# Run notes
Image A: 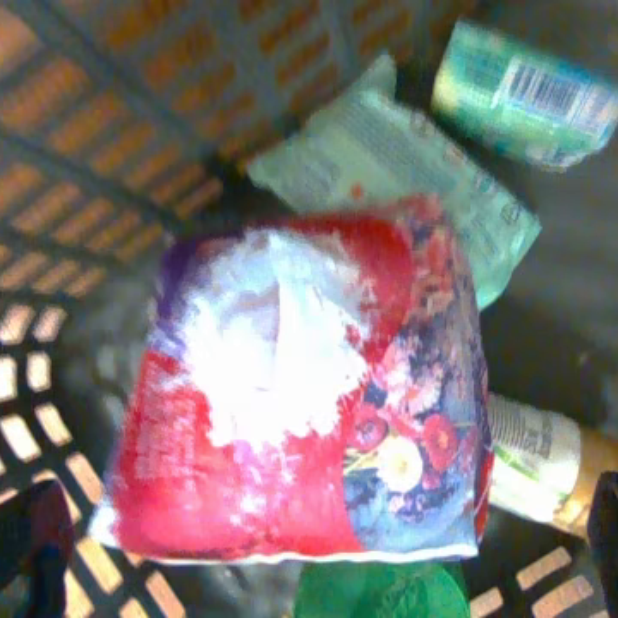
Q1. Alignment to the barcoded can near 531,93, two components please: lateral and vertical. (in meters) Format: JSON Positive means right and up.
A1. {"right_m": 0.079, "up_m": 0.052}

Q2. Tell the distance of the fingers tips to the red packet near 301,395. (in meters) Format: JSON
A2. {"result_m": 0.075}

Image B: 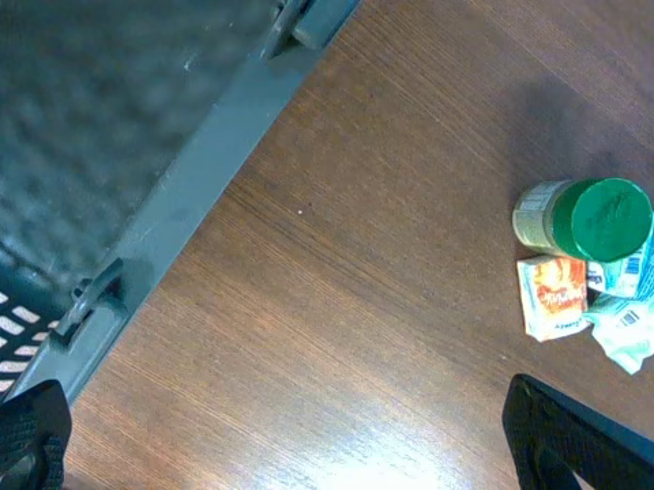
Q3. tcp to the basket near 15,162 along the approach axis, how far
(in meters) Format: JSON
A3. {"result_m": 0.280}

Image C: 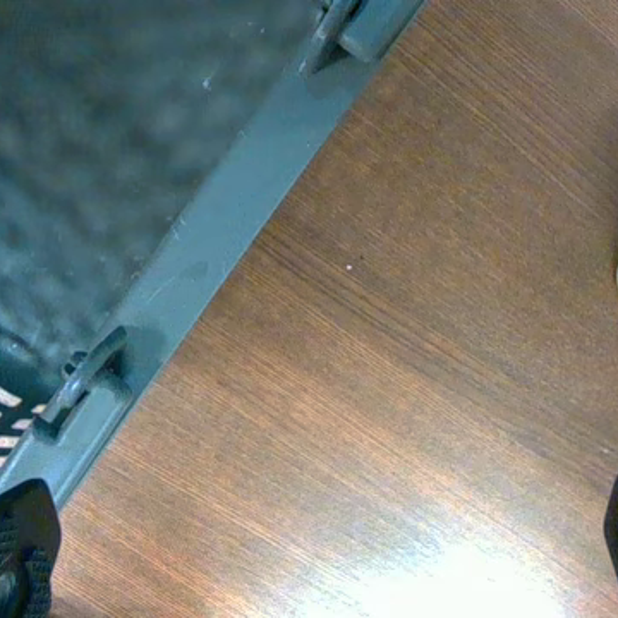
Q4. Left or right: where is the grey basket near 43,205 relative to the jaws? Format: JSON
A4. {"result": "left"}

